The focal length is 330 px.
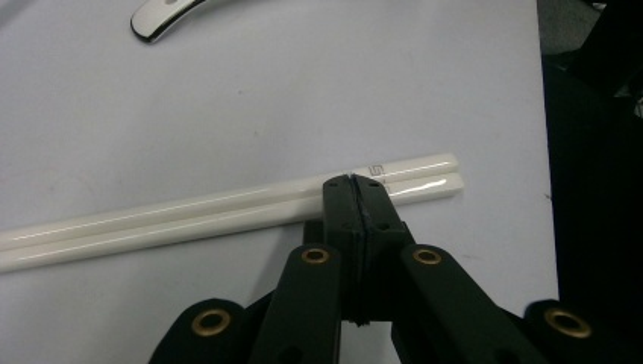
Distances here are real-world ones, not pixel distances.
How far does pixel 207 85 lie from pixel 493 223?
0.411 ft

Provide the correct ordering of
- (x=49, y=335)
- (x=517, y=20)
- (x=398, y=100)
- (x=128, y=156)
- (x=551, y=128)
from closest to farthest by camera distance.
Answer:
1. (x=49, y=335)
2. (x=128, y=156)
3. (x=398, y=100)
4. (x=517, y=20)
5. (x=551, y=128)

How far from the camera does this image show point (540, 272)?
0.115 meters

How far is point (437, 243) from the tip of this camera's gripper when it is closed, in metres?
0.034

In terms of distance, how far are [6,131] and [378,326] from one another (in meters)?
0.144

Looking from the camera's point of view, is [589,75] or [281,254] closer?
[281,254]

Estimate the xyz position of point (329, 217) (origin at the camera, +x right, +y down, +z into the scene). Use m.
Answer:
(0.002, 0.009, 0.080)

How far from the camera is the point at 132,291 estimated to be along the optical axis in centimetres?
9.8

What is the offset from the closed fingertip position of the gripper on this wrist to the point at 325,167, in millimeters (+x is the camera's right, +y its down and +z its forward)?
(-8, -13, 11)

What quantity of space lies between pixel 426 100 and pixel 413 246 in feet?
0.306

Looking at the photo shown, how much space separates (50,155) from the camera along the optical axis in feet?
0.377

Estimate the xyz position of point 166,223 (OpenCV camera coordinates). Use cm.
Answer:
(-5.2, 1.4, 10.9)

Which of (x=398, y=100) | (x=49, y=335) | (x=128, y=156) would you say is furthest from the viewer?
(x=398, y=100)

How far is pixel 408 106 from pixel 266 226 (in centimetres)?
8.1

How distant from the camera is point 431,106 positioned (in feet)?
0.474

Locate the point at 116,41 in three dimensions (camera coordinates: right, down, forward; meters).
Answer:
(-0.090, -0.061, 0.142)

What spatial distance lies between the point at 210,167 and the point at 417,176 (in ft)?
0.256

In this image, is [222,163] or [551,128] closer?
[222,163]

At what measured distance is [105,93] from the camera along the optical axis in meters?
0.129

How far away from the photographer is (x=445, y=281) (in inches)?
2.41

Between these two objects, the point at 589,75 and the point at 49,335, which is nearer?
the point at 49,335

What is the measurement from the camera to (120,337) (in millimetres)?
92

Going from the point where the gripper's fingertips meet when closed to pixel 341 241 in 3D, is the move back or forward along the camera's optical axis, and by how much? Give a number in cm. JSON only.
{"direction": "back", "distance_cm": 3.9}

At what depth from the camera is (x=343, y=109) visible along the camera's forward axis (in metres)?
0.138

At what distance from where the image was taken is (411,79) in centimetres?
15.1

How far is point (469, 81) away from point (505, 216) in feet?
0.223

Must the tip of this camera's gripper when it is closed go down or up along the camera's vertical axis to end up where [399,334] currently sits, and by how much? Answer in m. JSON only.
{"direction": "down", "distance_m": 0.026}
